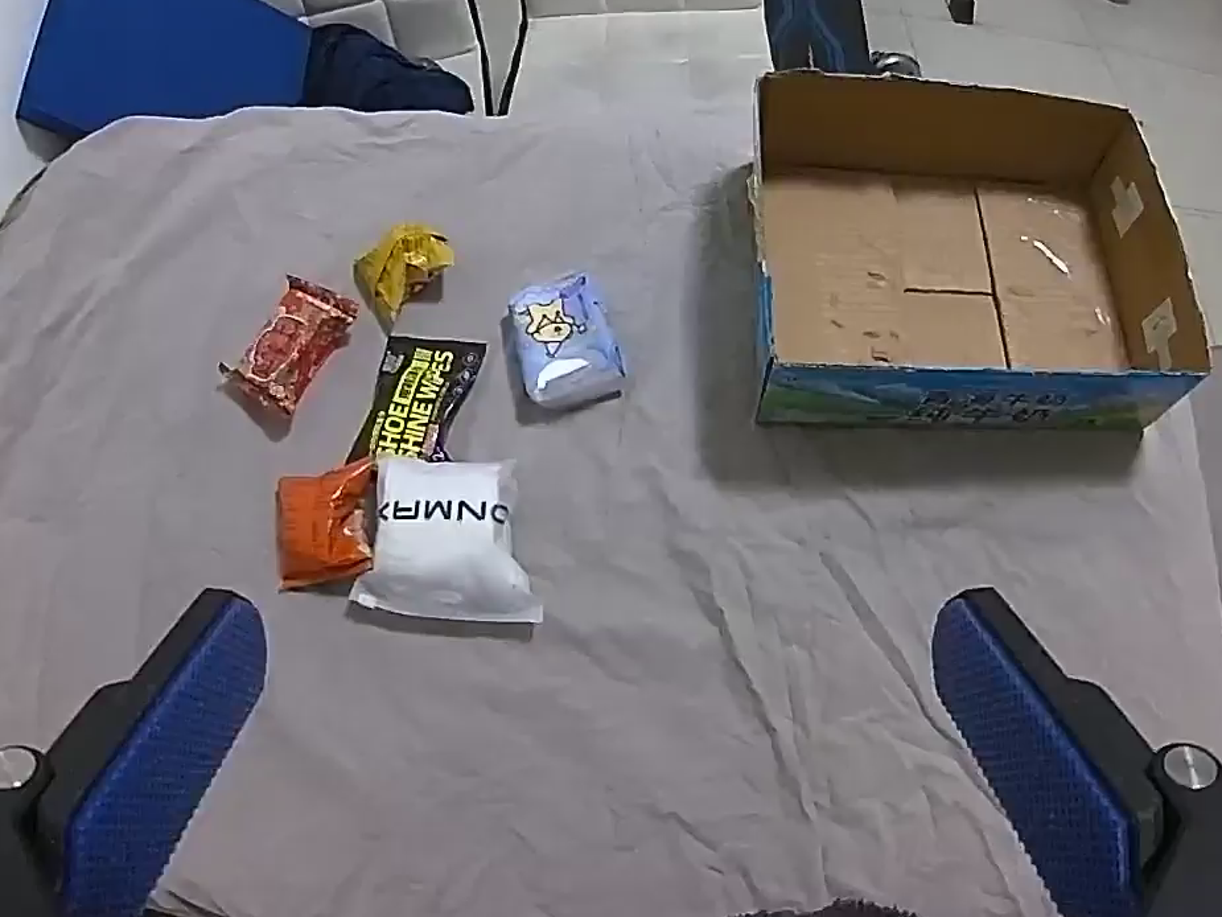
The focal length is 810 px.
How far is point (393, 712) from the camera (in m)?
0.477
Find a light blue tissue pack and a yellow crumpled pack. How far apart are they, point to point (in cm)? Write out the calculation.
Light blue tissue pack: pixel (563, 342), depth ≈ 58.0 cm
Yellow crumpled pack: pixel (402, 266), depth ≈ 62.1 cm
Offset in the image plane ≈ 14.2 cm
Depth offset = 62.1 − 58.0 = 4.1 cm
Total distance = √(offset in the image plane² + depth offset²) = √(14.2² + 4.1²) = 14.8 cm
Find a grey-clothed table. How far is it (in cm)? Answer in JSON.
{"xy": [659, 649], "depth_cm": 49.2}
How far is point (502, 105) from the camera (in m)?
1.172
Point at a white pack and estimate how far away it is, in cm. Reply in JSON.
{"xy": [448, 537], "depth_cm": 49.2}
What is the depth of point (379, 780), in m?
0.453
